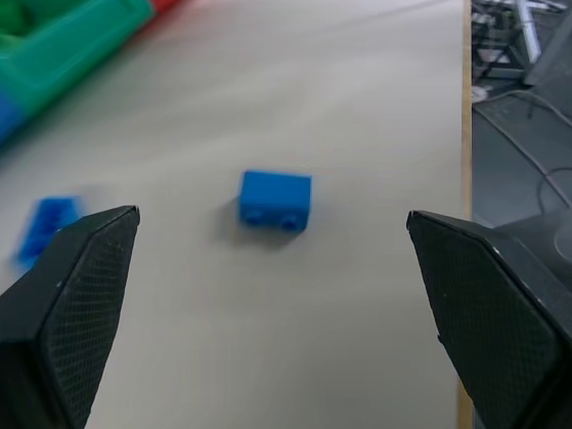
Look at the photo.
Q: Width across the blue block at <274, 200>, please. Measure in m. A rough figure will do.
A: 0.03 m
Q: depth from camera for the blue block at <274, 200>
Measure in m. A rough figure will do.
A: 0.18 m
